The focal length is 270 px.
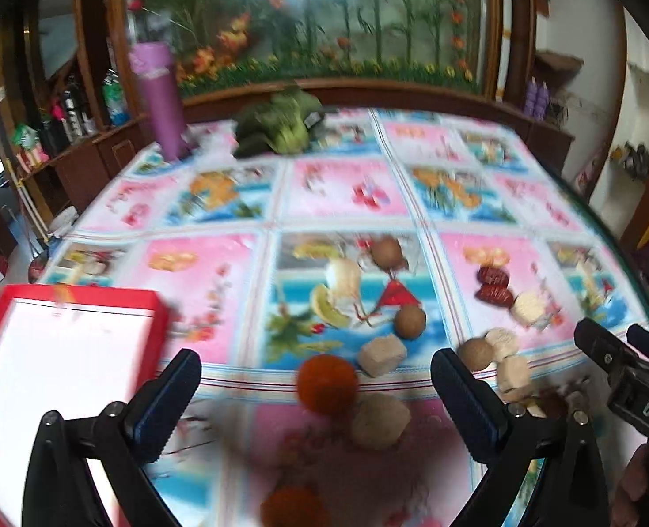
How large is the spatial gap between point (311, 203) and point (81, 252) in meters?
0.276

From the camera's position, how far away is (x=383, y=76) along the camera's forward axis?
0.978 m

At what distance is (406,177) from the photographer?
304 millimetres

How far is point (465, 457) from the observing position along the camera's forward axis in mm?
106

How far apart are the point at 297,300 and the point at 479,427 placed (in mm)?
142

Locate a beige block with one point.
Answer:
(382, 355)

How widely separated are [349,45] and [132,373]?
1308mm

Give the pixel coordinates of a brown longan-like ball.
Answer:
[410, 321]

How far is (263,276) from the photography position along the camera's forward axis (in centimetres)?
20.1

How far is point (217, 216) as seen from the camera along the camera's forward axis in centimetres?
25.6

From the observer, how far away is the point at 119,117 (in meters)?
0.876

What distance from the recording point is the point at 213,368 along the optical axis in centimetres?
14.8

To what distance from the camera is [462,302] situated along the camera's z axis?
0.181m

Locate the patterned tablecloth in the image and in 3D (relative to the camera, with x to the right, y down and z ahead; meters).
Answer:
(345, 196), at (0.022, -0.069, 0.273)

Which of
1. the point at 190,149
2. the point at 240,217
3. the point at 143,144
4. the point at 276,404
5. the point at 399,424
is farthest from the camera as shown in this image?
the point at 143,144

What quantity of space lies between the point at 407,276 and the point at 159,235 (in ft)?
0.777

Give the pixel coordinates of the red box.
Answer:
(60, 381)

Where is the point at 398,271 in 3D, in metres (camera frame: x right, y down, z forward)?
(0.056, 0.006, 0.202)

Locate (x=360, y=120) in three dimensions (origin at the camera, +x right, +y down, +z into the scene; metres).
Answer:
(0.066, -0.255, 0.432)

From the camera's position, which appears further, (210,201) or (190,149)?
(190,149)
